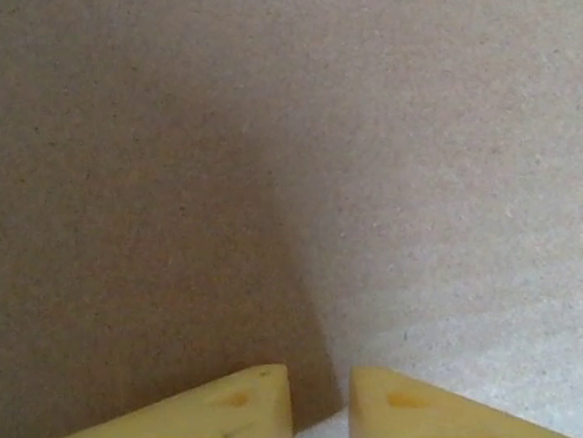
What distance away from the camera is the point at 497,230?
11.0 centimetres

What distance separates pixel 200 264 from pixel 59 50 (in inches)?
1.39

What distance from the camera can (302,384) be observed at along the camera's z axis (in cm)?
10.1

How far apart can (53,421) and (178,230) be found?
0.03m

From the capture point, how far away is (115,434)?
0.07 m

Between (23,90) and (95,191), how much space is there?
16 mm

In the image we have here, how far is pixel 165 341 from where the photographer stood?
9.3cm

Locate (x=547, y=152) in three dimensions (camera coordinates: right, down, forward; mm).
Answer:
(46, -12, 111)

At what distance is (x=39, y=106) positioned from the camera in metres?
0.08

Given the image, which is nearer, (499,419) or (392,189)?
(499,419)

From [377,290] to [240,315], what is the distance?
2.3 cm

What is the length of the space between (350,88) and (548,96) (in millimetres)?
39

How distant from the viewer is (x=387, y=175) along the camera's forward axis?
0.10 metres

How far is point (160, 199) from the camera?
90mm

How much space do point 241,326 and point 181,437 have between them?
25mm

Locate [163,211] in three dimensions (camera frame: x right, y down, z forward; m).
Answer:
(-0.018, -0.001, 0.090)

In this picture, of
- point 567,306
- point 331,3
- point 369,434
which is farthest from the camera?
point 567,306

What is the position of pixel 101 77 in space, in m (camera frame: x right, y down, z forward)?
(-0.026, -0.019, 0.084)

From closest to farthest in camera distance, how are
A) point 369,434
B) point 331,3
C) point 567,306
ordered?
point 369,434 < point 331,3 < point 567,306

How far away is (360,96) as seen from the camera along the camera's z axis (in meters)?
0.10

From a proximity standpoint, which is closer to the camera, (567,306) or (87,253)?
(87,253)

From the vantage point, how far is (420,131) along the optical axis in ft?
0.34

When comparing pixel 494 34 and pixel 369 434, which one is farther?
pixel 494 34
